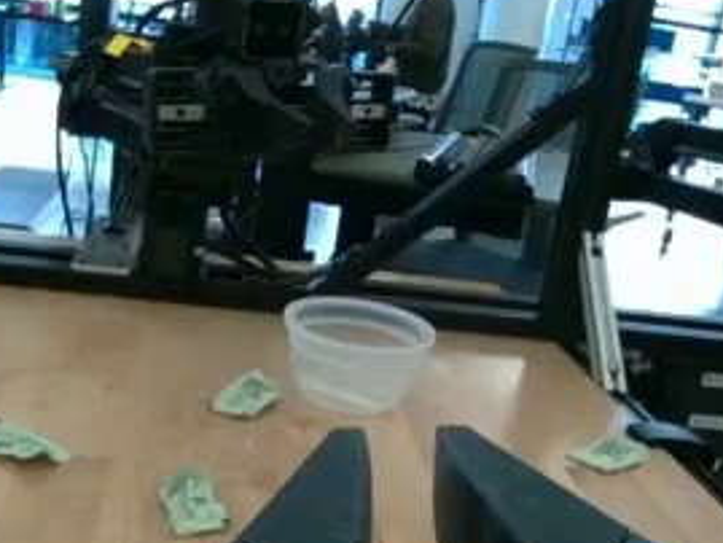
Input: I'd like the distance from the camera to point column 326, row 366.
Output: Estimated at 59.8 cm.
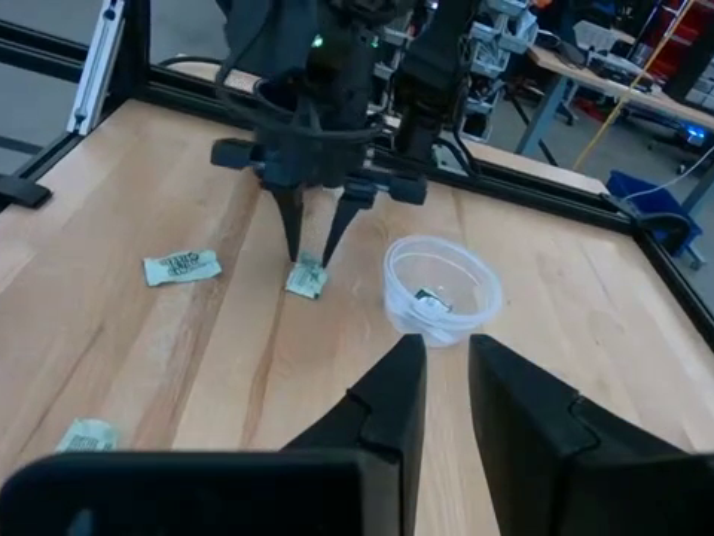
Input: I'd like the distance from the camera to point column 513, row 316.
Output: Estimated at 47.2 cm.
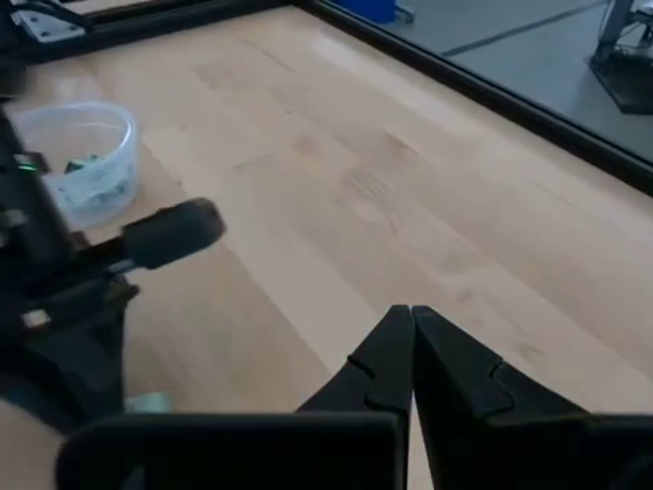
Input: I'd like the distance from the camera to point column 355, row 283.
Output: Estimated at 29.0 cm.
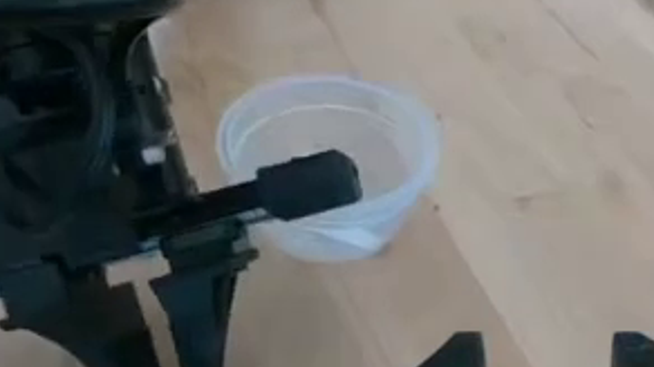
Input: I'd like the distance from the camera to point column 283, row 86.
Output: Estimated at 39.4 cm.
